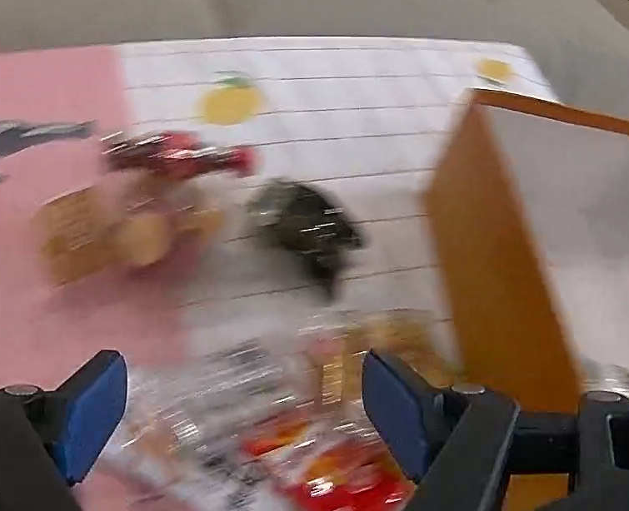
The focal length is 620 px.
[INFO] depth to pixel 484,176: 412 mm
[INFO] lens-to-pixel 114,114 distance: 496 mm
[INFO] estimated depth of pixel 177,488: 316 mm
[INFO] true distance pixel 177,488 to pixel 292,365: 104 mm
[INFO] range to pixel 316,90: 579 mm
